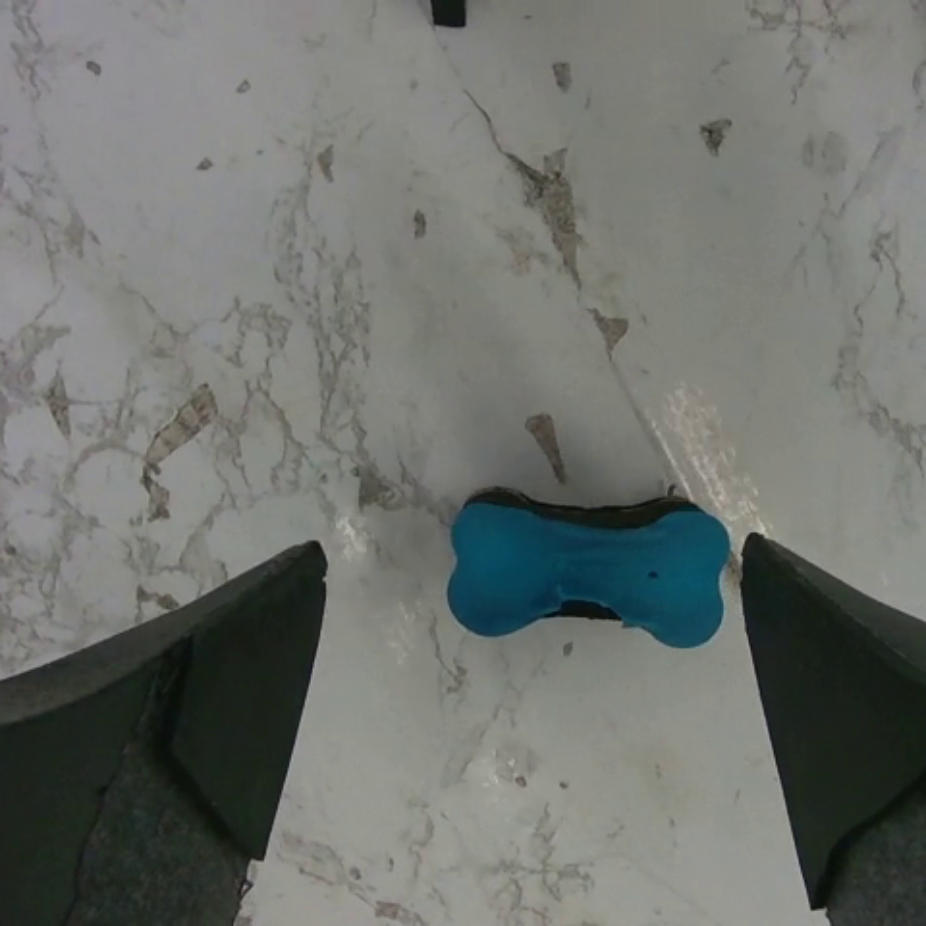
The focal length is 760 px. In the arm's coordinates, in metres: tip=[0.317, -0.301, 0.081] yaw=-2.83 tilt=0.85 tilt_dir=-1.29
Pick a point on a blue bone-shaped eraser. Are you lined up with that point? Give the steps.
Blue bone-shaped eraser: pixel (641, 568)
Spot straight below the gripper: (527, 534)
Offset right in the picture ≈ 0.030 m
Offset up in the picture ≈ -0.010 m
Picture right, in the arm's axes = (cos(yaw), sin(yaw)) = (cos(-2.83), sin(-2.83)) = (-0.952, -0.307)
Picture up, in the arm's axes = (-sin(yaw), cos(yaw)) = (0.307, -0.952)
Move = offset right × picture right + offset up × picture up = 0.030 × (-0.952, -0.307) + (-0.010) × (0.307, -0.952) = (-0.032, 0.000) m
Goal = tip + move = (0.317, -0.301) + (-0.032, 0.000) = (0.285, -0.301) m
Length of the move = √((-0.032)² + 0.000²) = 0.032 m
Lined up (within 0.02 m)? 0.032 ≥ 0.02, so no
